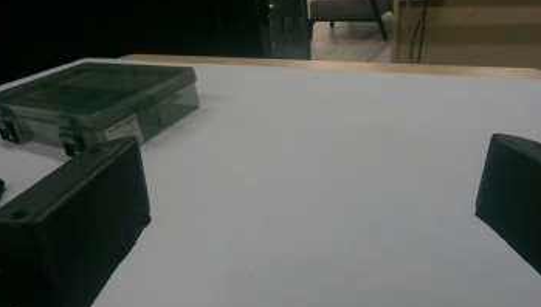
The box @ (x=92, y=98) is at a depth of 34.2 cm.
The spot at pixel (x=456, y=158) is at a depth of 24.2 cm.
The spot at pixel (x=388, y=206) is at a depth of 21.0 cm.
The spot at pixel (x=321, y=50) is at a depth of 317.4 cm.
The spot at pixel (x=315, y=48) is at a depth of 323.8 cm.
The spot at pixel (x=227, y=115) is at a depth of 37.1 cm.
